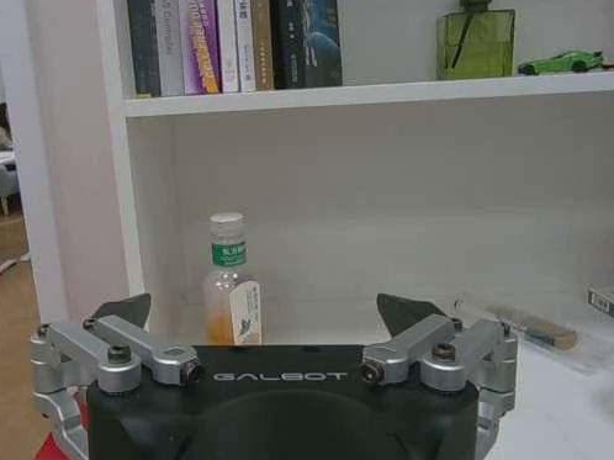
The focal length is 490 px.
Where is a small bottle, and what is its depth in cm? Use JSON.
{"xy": [231, 290], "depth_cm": 53.4}
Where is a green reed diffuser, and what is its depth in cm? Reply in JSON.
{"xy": [475, 36], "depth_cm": 63.0}
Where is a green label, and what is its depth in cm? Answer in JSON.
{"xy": [233, 252], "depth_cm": 53.7}
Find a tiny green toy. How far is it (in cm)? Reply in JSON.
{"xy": [535, 68], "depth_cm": 49.4}
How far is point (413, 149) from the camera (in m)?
0.702
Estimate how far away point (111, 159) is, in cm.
66.6
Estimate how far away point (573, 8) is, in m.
0.649
